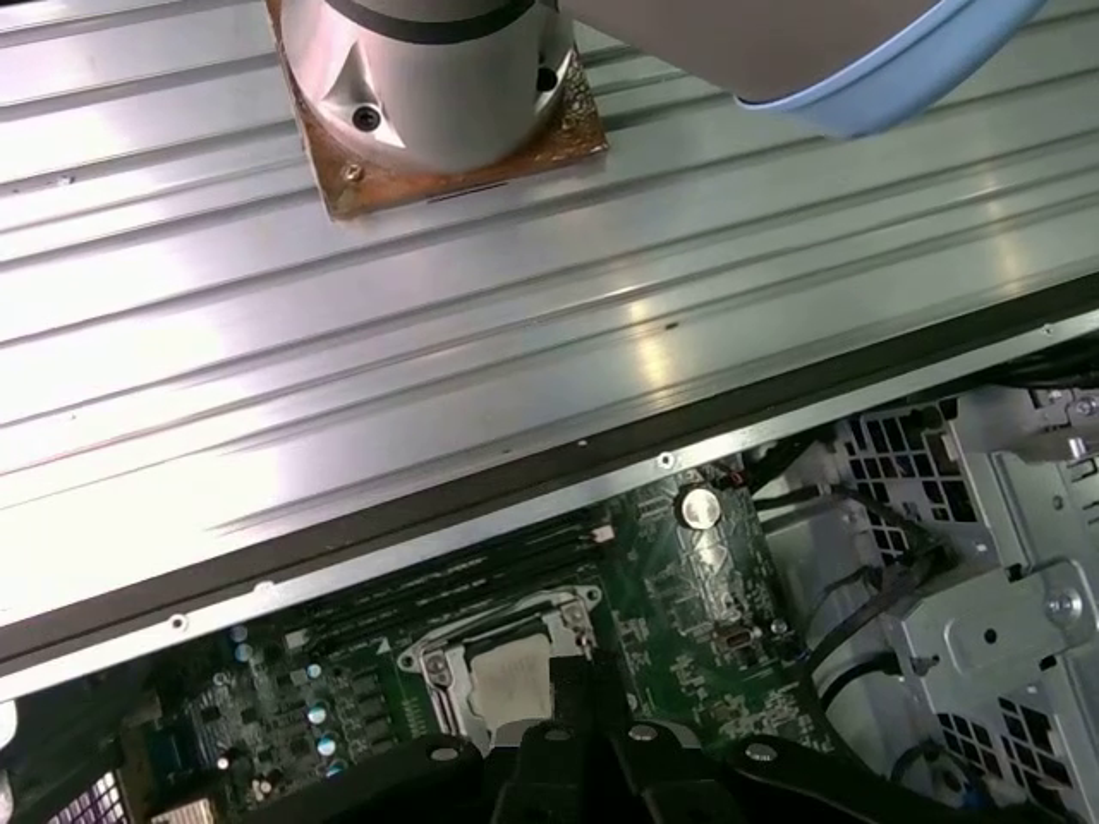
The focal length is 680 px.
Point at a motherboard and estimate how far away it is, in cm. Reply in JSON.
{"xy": [280, 702], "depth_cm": 31.3}
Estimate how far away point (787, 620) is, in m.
0.354
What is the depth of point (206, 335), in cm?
34.9
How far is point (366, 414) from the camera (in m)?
0.357
